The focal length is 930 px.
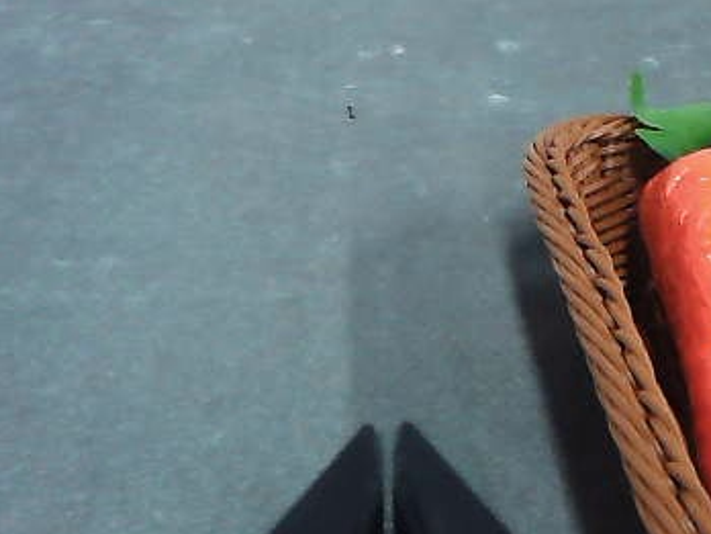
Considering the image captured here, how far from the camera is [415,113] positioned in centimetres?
47.3

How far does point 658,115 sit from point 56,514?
0.746 feet

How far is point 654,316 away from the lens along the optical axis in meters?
0.306

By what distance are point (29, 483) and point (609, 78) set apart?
1.192ft

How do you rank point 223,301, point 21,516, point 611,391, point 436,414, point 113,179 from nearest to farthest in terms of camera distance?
point 611,391 < point 21,516 < point 436,414 < point 223,301 < point 113,179

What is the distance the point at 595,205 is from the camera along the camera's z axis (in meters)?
0.316

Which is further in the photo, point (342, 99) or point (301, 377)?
point (342, 99)

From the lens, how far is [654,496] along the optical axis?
190 millimetres

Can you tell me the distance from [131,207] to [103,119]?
0.089 m

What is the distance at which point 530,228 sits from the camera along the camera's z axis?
385mm

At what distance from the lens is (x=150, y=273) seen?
36.5cm

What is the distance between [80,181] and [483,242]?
18.3cm

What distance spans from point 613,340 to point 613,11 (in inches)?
16.58

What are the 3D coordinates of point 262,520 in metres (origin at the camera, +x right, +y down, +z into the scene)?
(-0.026, 0.071, 0.267)

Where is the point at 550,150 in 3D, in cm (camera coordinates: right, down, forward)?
(6.4, -3.8, 30.2)

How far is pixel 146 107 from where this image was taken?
48.5 cm

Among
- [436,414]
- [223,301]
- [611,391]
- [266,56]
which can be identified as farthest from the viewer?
[266,56]

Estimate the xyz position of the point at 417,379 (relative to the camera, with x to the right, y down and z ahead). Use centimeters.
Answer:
(2.1, 3.8, 31.2)

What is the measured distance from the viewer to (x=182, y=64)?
529mm

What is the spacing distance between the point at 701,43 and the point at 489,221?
24.3 cm

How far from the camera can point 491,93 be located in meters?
0.493

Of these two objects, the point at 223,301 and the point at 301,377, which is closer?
the point at 301,377

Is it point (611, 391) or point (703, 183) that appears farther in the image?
point (703, 183)
